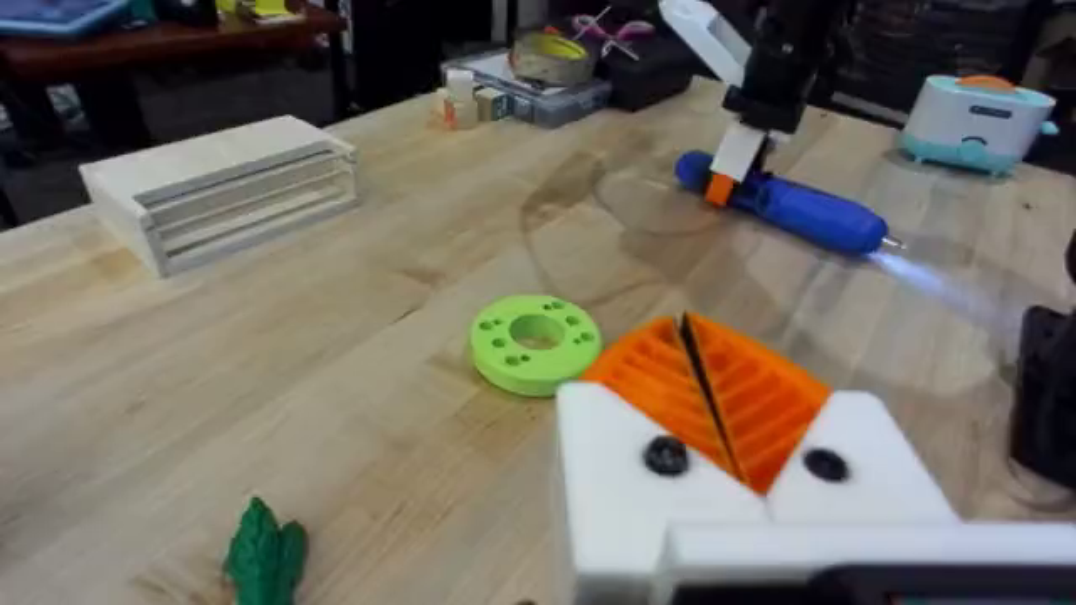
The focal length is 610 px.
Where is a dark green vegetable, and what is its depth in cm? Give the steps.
Position in the image: (263, 552)
Edge pixels: (229, 546), (303, 565)
Span in the image = sqrt((303 - 229)^2 + (565 - 546)^2) = 76 px
Actual span: about 3.3 cm
Distance = focal length * actual span / span in the image = 610 * 3.3 / 76 = 26.5 cm
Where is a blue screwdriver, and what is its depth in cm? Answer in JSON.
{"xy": [807, 205], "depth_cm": 57.0}
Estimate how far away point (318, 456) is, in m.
0.342
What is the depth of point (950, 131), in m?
0.708
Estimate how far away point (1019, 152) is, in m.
0.699
